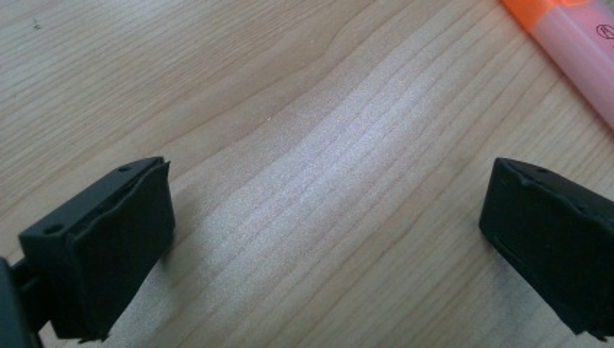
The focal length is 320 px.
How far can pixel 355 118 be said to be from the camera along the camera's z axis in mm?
112

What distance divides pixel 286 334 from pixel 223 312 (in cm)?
1.9

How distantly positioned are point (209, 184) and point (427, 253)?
0.072m

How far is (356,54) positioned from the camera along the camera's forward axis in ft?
0.403

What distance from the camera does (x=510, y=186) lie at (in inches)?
3.00

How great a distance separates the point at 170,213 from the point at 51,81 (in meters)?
0.080

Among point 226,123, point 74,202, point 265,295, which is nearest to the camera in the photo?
point 74,202

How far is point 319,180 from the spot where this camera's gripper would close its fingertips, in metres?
0.010

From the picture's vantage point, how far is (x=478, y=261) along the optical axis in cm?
9.4

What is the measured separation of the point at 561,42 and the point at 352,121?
0.084m

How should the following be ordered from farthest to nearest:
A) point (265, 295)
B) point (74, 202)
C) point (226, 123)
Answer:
point (226, 123) → point (265, 295) → point (74, 202)

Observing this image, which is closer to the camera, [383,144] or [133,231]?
[133,231]

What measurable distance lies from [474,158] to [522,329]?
5.3cm

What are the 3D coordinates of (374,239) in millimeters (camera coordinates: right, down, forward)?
(21, 20, 96)

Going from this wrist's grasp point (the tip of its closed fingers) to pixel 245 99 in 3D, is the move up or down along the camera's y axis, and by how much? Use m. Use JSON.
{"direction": "up", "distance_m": 0.029}

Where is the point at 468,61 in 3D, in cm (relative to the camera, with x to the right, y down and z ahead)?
(6.3, -4.4, 12.2)

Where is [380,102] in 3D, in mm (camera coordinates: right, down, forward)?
(27, -26, 115)

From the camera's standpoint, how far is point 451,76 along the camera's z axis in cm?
11.9

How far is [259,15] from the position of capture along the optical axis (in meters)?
0.130

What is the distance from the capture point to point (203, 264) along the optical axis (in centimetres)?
9.3

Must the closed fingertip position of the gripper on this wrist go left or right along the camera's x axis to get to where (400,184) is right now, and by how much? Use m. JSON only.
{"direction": "right", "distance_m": 0.021}

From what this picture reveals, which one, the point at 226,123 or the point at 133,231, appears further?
the point at 226,123

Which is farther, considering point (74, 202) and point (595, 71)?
point (595, 71)

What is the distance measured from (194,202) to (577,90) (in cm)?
14.4

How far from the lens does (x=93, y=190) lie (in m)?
0.065

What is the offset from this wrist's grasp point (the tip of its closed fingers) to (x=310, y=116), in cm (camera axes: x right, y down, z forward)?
(-0.9, -2.2, 0.1)

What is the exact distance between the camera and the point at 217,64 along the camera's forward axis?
0.120 m
